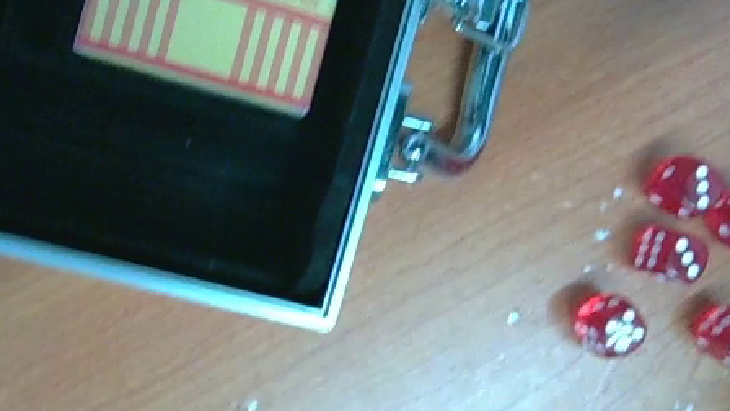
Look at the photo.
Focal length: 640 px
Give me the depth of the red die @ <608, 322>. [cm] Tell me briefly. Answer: The range from the camera to the red die @ <608, 322> is 20.1 cm.
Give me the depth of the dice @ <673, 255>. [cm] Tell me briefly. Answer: The range from the camera to the dice @ <673, 255> is 20.4 cm.
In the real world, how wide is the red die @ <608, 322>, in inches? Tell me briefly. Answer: The real width of the red die @ <608, 322> is roughly 0.7 in.
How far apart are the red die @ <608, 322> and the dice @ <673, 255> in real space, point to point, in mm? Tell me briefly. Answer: The dice @ <673, 255> lies at a distance from the red die @ <608, 322> of about 31 mm.
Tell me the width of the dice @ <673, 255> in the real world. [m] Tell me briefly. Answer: A gripper closing on the dice @ <673, 255> needs an opening of about 0.014 m.
